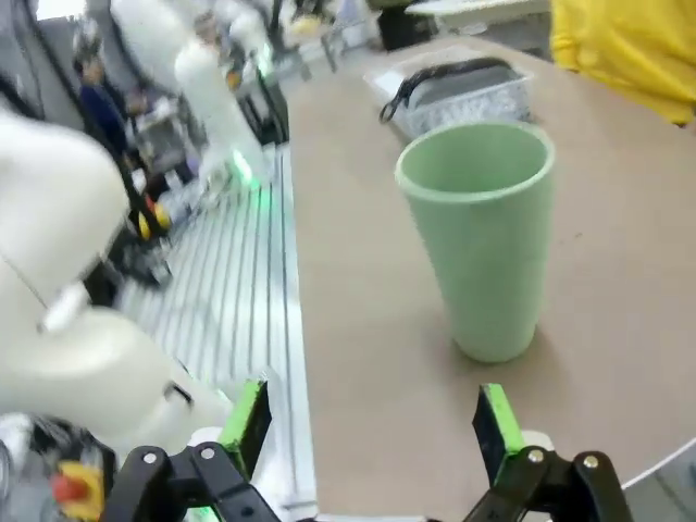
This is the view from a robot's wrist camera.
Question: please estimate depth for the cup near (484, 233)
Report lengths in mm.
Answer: 175 mm.

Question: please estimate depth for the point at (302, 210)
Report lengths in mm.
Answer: 564 mm.

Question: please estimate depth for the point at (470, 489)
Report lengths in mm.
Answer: 212 mm.

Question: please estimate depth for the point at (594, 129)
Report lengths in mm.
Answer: 390 mm.

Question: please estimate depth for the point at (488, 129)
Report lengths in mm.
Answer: 204 mm.

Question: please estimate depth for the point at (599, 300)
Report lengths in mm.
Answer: 255 mm.

